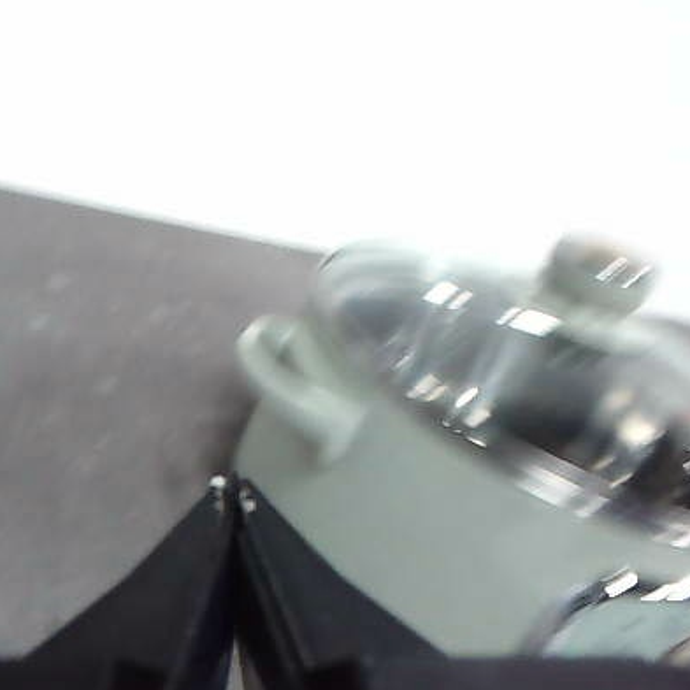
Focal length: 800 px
Q: Is the gripper going to be short of the pot at (481, 503) even after moving 5.9 centimeters in the direction it points? (yes/no)
A: yes
Q: In this wrist-cam shot, is the pot at (481, 503) on the left or the right side of the fingers?
A: right
